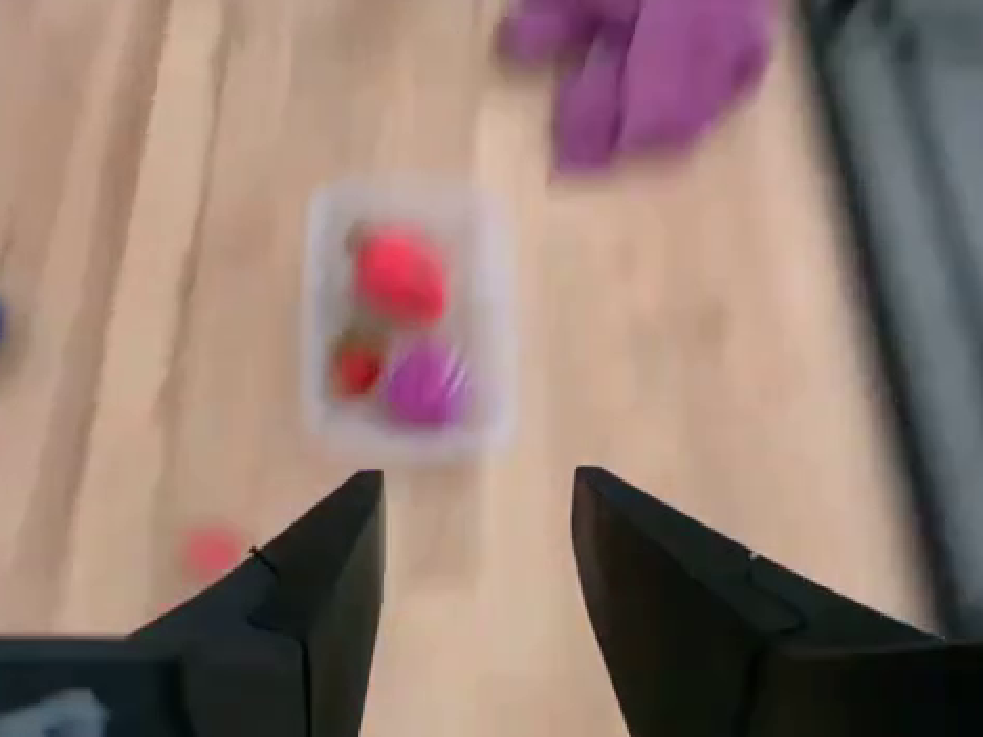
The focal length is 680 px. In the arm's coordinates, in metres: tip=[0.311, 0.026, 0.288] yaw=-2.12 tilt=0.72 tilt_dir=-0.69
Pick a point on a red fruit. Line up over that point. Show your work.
Red fruit: at (401, 273)
Going straight down, the gripper lands at: (367, 592)
Offset right in the image ~ 0.013 m
Offset up in the image ~ 0.183 m
Image right, in the arm's axes = (cos(yaw), sin(yaw)) = (cos(-2.12), sin(-2.12)) = (-0.522, -0.853)
Image up, in the arm's axes = (-sin(yaw), cos(yaw)) = (0.853, -0.522)
Move = offset right * image right + offset up * image up = 0.013 * (-0.522, -0.853) + 0.183 * (0.853, -0.522) = (0.149, -0.107) m
Goal = tip + move = (0.311, 0.026) + (0.149, -0.107) = (0.460, -0.081) m
Distance to move = sqrt(0.149**2 + (-0.107)**2) = 0.183 m
Already lined up (within 0.02 m)? 0.183 >= 0.02, so no
